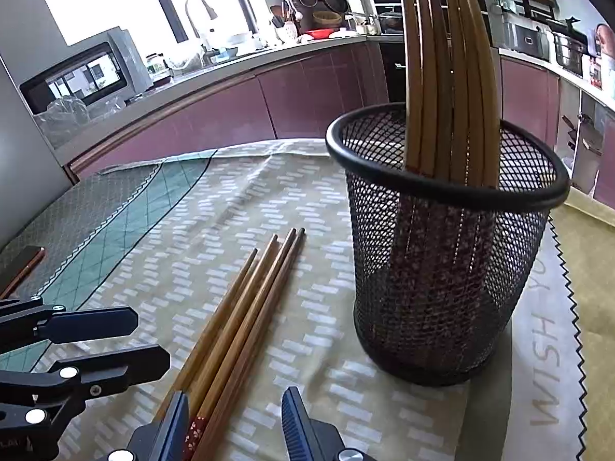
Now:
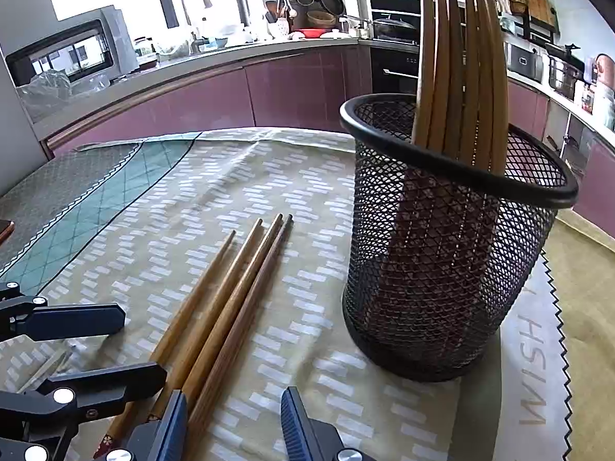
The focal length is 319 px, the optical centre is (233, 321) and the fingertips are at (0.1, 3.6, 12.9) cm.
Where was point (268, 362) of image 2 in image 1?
[282, 374]
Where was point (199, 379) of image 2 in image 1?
[218, 390]
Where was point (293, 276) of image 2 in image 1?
[307, 289]
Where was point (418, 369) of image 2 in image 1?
[425, 375]
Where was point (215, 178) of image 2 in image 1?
[232, 195]
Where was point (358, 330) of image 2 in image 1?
[367, 339]
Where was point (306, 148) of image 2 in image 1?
[318, 158]
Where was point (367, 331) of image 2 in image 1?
[375, 339]
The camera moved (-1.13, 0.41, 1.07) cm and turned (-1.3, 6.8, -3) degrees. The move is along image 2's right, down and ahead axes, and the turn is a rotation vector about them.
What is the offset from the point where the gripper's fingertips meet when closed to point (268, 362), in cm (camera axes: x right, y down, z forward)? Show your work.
Match in image 1: (282, 374)
Lens distortion: small
Corrected for the turn = (282, 374) rotated by (1.3, -6.8, 3) degrees = (241, 368)
Disparity in x = 241 - 268 = -27 px
Pixels from centre = 241 - 233 = 8 px
Depth = (focal length * move right - pixels from centre * move ahead) / disparity = (319 * (-1.13) - 8 * 1.07) / (-27) = (-360.47 - 8.56) / (-27) = -369.03 / (-27) = 13.7 cm
Right of the camera = (x - centre x) * depth / focal length = (268 - 233) * 13.7 / 319 = 1.5 cm
Down from the camera = (y - centre y) * depth / focal length = (362 - 321) * 13.7 / 319 = 1.8 cm
From the fingertips = (right, down, depth) - fingertips = (1.5, 1.8, 13.7) - (0.1, 3.6, 12.9) = (1.4, -1.8, 0.8) cm
Between the fingers? maybe
